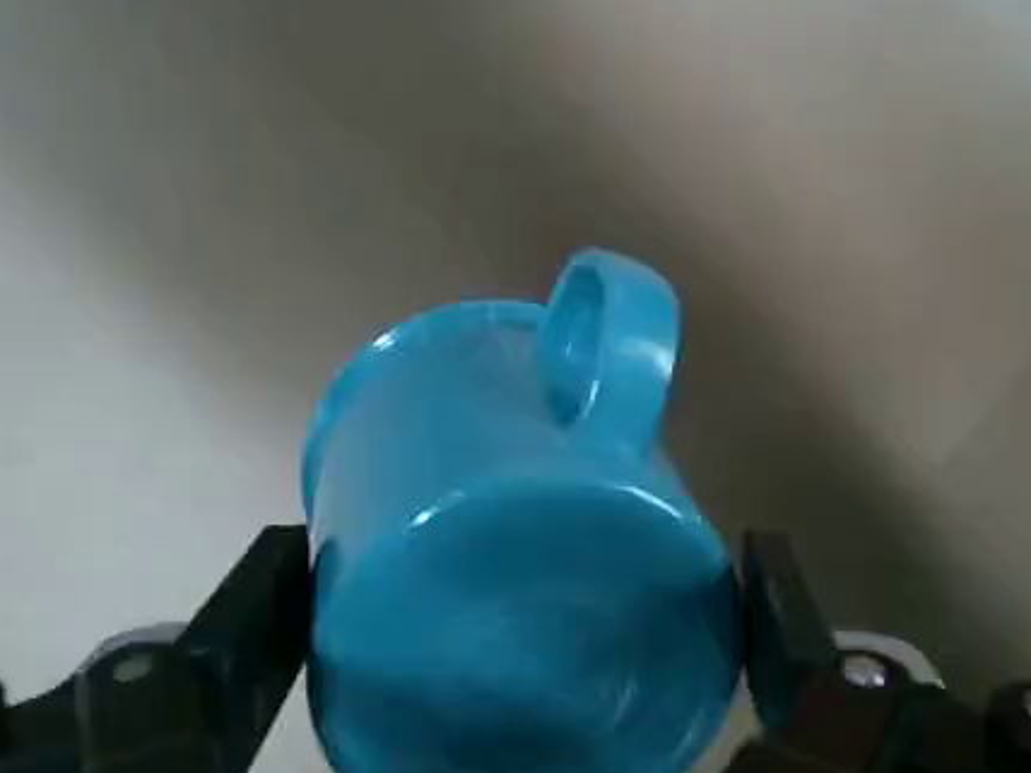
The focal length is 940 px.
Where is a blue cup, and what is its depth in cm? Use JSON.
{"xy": [523, 653], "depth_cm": 12.8}
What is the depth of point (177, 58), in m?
0.423
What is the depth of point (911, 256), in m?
0.574
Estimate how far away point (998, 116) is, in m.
0.594
